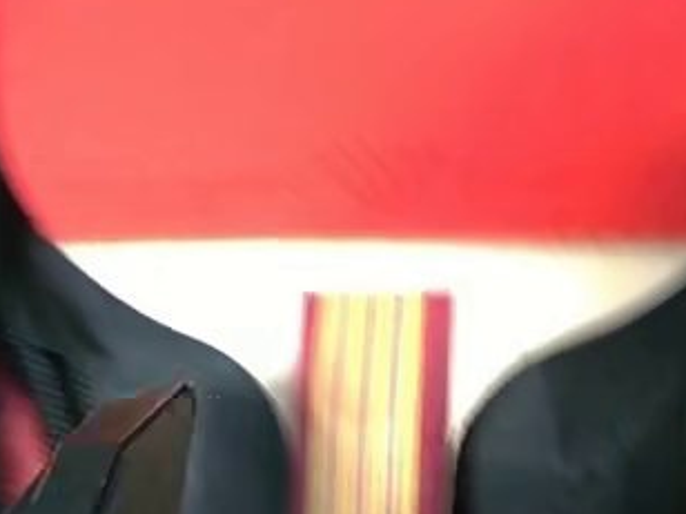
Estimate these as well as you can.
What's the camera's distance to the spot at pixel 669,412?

4.9 in

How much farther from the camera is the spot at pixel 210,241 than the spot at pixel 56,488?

1.9 in

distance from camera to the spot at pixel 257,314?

5.3 in

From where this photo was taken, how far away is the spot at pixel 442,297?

5.1 in

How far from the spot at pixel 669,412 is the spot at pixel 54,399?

3.8 in

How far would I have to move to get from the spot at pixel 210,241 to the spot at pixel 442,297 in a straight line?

1.5 in

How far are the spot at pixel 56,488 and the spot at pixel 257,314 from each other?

1.9 in

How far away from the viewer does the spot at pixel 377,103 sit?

5.6 in

